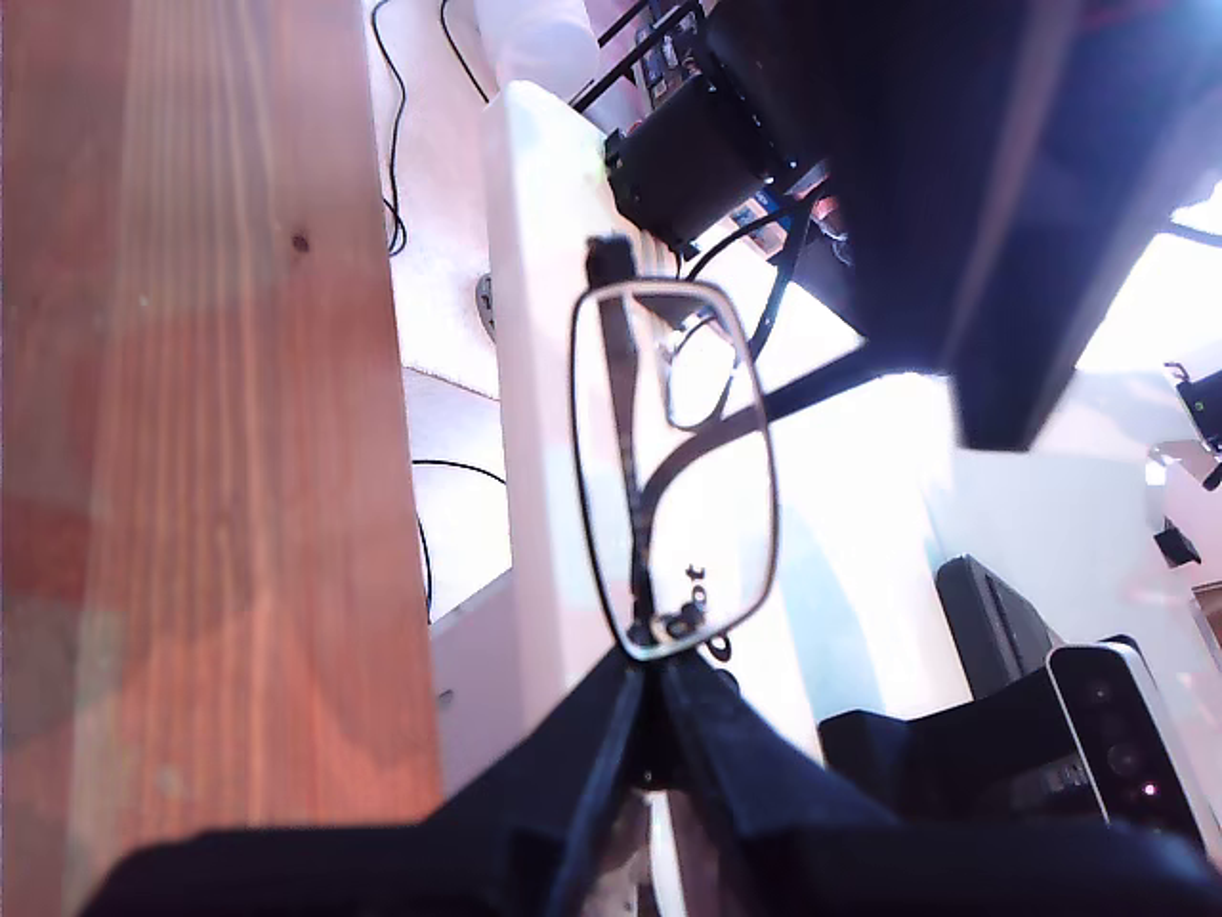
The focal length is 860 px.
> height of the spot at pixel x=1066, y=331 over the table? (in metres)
0.173
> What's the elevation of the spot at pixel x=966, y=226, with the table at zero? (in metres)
0.173
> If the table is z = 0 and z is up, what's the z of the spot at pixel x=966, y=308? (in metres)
0.168
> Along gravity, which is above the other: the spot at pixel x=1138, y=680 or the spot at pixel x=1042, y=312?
spot at pixel x=1042, y=312
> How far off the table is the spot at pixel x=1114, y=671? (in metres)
0.116
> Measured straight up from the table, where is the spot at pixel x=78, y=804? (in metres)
0.000
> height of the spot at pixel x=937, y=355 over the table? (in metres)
0.163
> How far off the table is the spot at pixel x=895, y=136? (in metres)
0.171
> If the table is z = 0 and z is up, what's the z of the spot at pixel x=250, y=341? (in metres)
0.000
